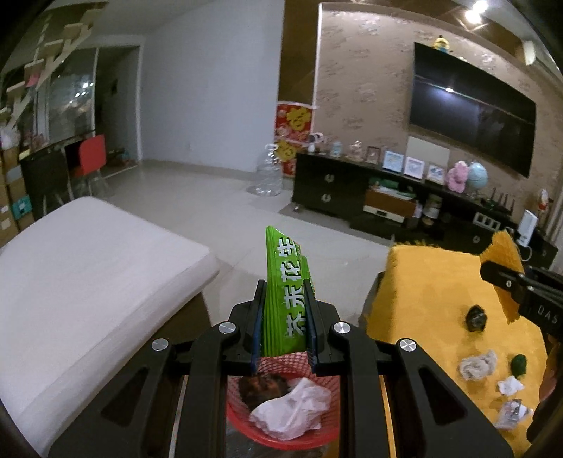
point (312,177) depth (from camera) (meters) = 1.4
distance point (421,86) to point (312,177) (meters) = 1.1
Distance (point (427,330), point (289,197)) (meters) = 1.6
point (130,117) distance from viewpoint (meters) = 2.5
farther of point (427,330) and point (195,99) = point (195,99)
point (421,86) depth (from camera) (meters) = 1.0
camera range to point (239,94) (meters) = 1.8
